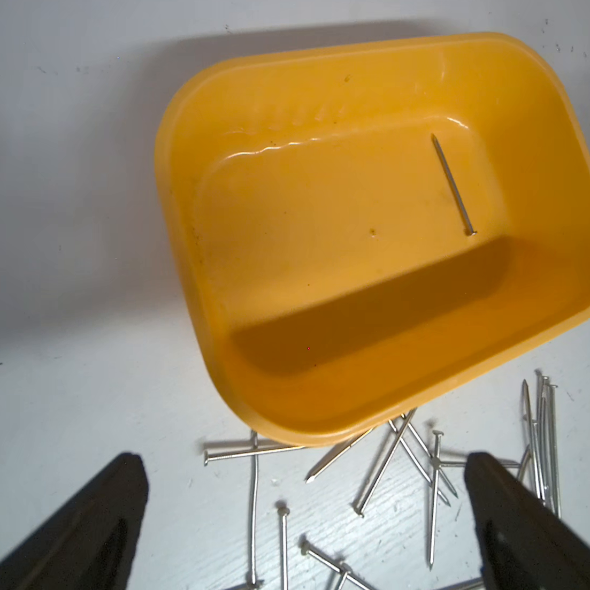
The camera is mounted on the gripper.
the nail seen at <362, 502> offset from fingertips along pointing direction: 6.6 centimeters.
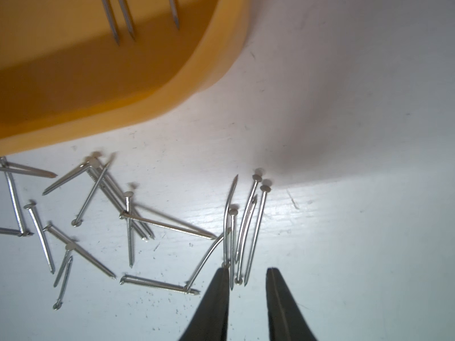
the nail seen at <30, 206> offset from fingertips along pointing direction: 6.8 centimeters.
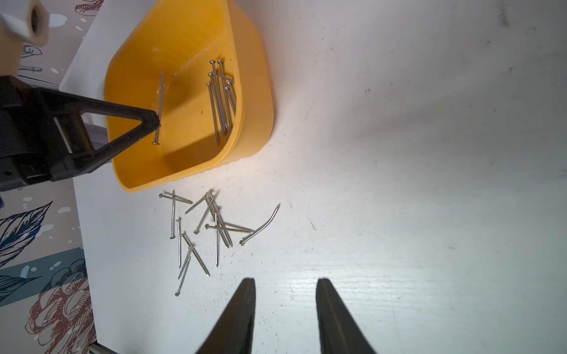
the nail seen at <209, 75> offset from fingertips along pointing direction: 21.2 centimeters.
